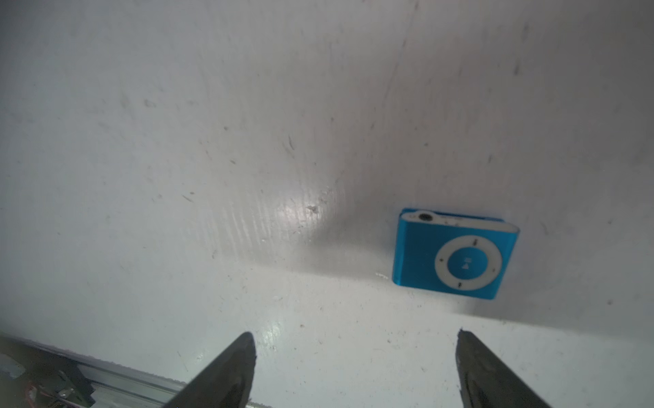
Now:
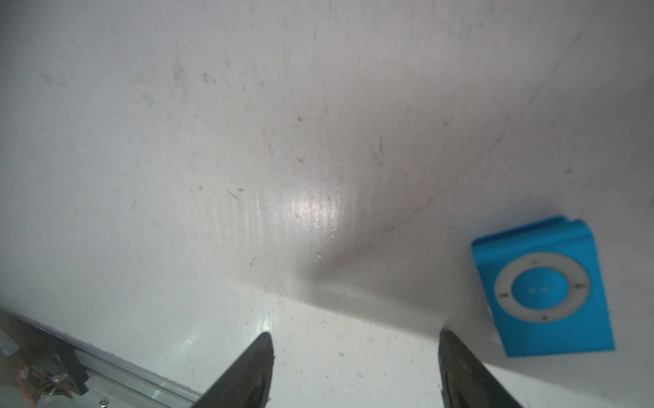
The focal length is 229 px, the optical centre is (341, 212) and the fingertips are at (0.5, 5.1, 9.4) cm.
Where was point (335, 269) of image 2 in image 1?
[280, 251]
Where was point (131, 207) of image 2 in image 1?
[106, 221]
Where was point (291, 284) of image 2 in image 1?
[248, 269]
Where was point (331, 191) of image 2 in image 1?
[262, 185]
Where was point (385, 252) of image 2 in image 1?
[314, 229]
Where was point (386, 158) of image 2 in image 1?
[296, 152]
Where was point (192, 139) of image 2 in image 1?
[145, 155]
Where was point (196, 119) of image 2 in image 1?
[146, 138]
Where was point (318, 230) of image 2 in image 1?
[259, 218]
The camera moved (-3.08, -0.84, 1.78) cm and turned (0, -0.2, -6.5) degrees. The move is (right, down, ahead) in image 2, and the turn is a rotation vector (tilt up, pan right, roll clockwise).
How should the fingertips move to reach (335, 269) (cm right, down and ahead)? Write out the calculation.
Match in image 1: (280, 251)
Lens distortion: small
Corrected for the turn = (280, 251) rotated by (0, 0.2, 6.5) degrees = (277, 244)
Shift in x = 277 - 335 = -58 px
Pixels from centre = 277 - 341 = -64 px
Depth = (focal length * move right - pixels from centre * move ahead) / shift = (229 * (-3.08) - (-64) * 1.78) / (-58) = (-705.32 - (-113.92)) / (-58) = -591.4 / (-58) = 10.2 cm
Right of the camera = (x - centre x) * depth / focal length = (335 - 341) * 10.2 / 229 = -0.3 cm
Down from the camera = (y - centre y) * depth / focal length = (269 - 212) * 10.2 / 229 = 2.5 cm
Offset = (right, down, depth) - fingertips = (-0.3, 2.5, 10.2) - (0.5, 5.1, 9.4) = (-0.8, -2.6, 0.8) cm
Between the fingers? no
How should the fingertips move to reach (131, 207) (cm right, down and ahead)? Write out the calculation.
Match in image 1: (106, 221)
Lens distortion: small
Corrected for the turn = (106, 221) rotated by (0, 0.2, 6.5) degrees = (108, 194)
Shift in x = 108 - 131 = -23 px
Pixels from centre = 108 - 341 = -233 px
Depth = (focal length * move right - pixels from centre * move ahead) / shift = (229 * (-3.08) - (-233) * 1.78) / (-23) = (-705.32 - (-414.74)) / (-23) = -290.58 / (-23) = 12.6 cm
Right of the camera = (x - centre x) * depth / focal length = (131 - 341) * 12.6 / 229 = -11.6 cm
Down from the camera = (y - centre y) * depth / focal length = (207 - 212) * 12.6 / 229 = -0.3 cm
Offset = (right, down, depth) - fingertips = (-11.6, -0.3, 12.6) - (0.5, 5.1, 9.4) = (-12.1, -5.4, 3.2) cm
Between the fingers? no
